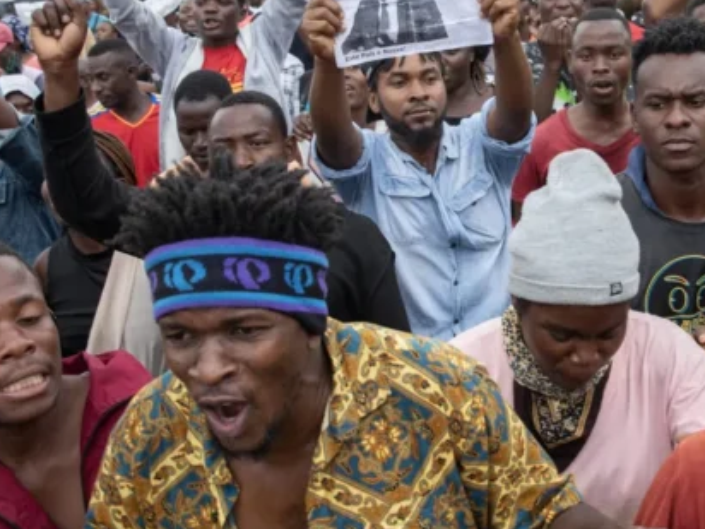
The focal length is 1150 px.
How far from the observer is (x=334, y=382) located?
2199 mm

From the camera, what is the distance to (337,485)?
2150mm

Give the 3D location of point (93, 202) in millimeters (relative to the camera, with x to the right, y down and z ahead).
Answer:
(-800, -200, 3776)

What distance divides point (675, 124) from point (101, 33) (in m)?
5.94

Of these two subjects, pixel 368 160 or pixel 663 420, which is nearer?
pixel 663 420

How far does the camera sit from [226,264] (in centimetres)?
211

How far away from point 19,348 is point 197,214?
0.76 metres

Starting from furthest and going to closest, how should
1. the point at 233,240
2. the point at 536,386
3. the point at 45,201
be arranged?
the point at 45,201, the point at 536,386, the point at 233,240

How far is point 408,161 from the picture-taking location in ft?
12.8

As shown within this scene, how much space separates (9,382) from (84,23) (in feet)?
4.76

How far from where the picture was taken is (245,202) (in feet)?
7.07

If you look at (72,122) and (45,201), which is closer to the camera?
(72,122)

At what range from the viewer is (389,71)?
13.2 ft

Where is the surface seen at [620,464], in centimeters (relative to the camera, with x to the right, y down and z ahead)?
(62, 46, 263)

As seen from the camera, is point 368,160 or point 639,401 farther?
point 368,160

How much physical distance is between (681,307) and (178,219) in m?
1.66

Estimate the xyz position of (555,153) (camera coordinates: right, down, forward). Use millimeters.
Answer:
(776, -425, 4351)

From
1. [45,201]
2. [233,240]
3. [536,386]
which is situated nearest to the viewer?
[233,240]

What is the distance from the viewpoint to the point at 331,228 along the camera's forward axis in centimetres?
224

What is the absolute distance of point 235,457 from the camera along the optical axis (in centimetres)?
226

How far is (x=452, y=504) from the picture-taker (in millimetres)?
2171

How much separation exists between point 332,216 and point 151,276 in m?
0.35

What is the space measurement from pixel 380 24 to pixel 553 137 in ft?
2.83
